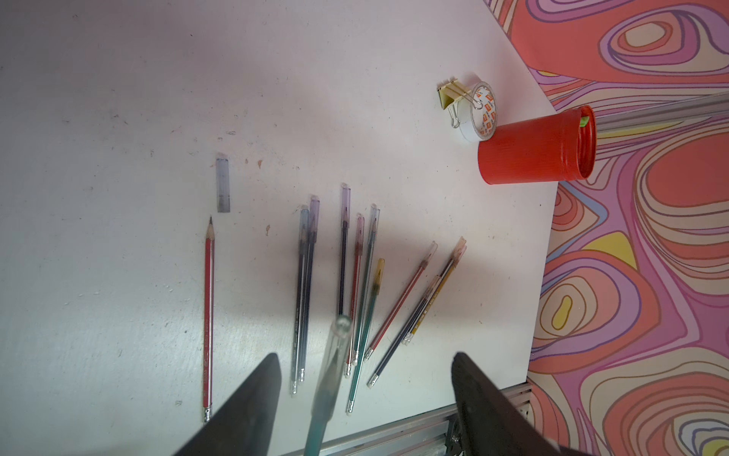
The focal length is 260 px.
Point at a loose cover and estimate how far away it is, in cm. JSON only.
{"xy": [223, 183], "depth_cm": 23.9}
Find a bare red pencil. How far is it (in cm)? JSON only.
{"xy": [208, 315], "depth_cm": 23.9}
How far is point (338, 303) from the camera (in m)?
0.326
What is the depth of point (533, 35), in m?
0.551
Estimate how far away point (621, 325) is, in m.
0.624
